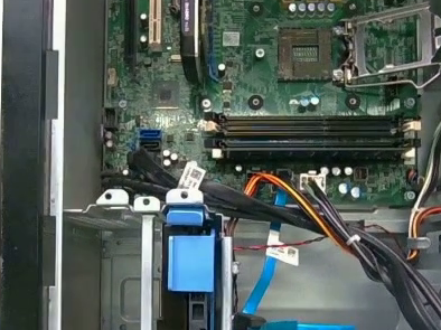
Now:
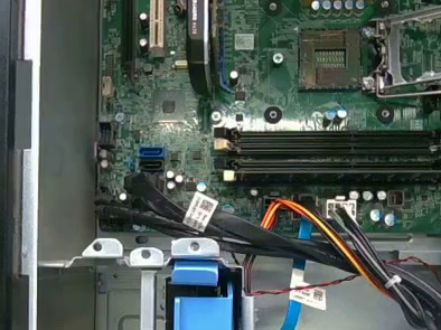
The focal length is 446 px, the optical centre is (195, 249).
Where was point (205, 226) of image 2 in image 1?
hidden
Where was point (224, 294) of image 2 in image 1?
[208, 234]
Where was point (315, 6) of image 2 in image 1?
[292, 8]
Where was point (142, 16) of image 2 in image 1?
[142, 16]
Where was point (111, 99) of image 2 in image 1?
[115, 88]
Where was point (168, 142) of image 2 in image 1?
[164, 126]
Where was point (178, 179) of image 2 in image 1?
[173, 157]
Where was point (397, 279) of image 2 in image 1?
[357, 237]
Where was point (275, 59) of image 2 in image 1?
[258, 54]
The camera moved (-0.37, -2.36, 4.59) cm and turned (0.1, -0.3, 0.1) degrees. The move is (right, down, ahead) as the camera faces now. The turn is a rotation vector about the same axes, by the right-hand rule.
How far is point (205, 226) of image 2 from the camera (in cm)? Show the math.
Same point in image 1: hidden, so can't triangulate
Estimated depth ≈ 23.8 cm
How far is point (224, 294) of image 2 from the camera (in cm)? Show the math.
Same point in image 1: (208, 234)
Lens distortion: small
With the camera's turn undone = (208, 234) rotated by (-0.1, 0.3, -0.1) degrees = (210, 235)
Disparity in y = 235 − 294 = -59 px
Pixels from centre = 235 − 249 = -14 px
Depth = (focal length × move down − pixels from centre × move ahead) / disparity = (446 × (-2.36) − (-14) × 4.59) / (-59) = (-1052.56 − (-64.26)) / (-59) = -988.3 / (-59) = 16.8 cm
